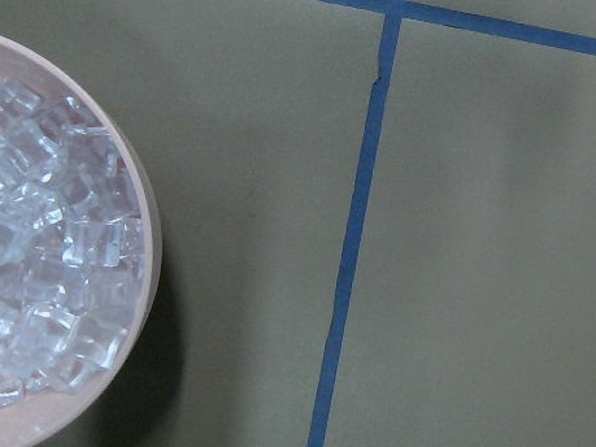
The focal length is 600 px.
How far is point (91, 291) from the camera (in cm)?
31.0
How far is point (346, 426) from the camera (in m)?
0.377
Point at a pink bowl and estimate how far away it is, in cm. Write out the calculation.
Pixel: (134, 330)
Edge pixels: (62, 72), (62, 428)
Size in the image = 428 - 72 = 356 px
Physical size ~ 15.7 cm
Distance = focal length * physical size / size in the image = 600 * 15.7 / 356 = 26.5 cm
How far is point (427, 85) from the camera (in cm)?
36.6
